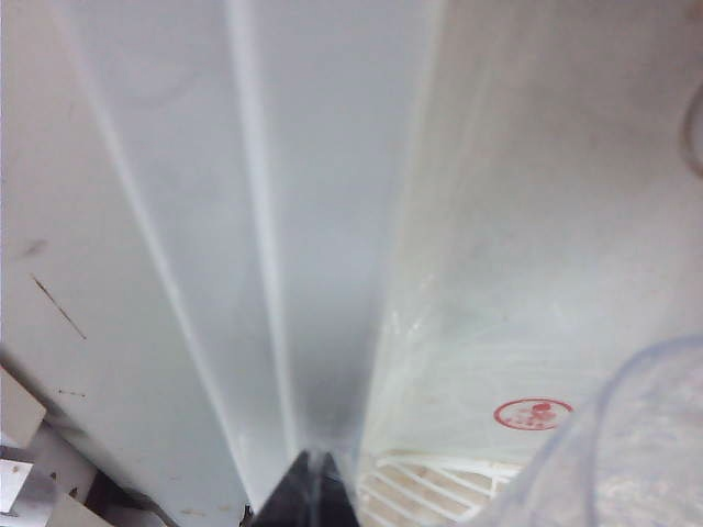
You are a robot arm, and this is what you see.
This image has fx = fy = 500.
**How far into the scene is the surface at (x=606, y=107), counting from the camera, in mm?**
Approximately 89 millimeters.

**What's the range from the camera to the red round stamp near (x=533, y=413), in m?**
Maybe 0.171 meters.

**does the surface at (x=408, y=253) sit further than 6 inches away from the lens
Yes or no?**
No

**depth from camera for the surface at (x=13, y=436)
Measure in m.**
It's 0.219 meters away.

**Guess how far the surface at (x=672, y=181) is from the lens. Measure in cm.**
Depth: 9.8 centimeters.

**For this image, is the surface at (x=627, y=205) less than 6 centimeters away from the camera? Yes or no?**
No

